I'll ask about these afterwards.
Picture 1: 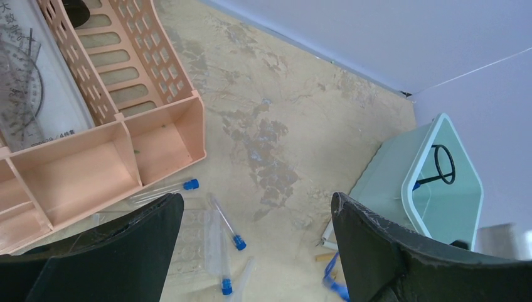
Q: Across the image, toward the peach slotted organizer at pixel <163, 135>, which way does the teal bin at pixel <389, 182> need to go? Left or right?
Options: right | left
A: left
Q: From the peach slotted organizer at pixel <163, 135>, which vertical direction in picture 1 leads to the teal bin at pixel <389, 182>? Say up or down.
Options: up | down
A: down
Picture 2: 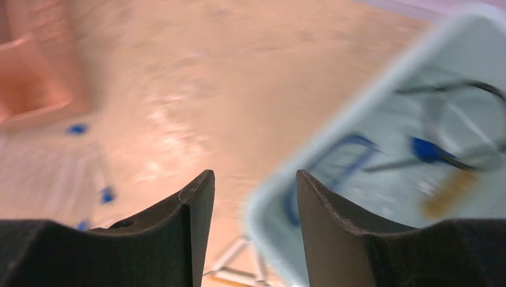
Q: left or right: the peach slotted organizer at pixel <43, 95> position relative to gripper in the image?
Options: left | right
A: left
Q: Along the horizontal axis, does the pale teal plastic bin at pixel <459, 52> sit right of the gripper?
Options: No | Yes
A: Yes
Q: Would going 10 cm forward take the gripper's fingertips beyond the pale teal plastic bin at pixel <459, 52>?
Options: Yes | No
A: No
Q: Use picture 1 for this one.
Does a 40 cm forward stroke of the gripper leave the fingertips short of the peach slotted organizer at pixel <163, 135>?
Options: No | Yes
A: No
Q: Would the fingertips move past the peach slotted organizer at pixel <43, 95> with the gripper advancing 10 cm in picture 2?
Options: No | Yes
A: No
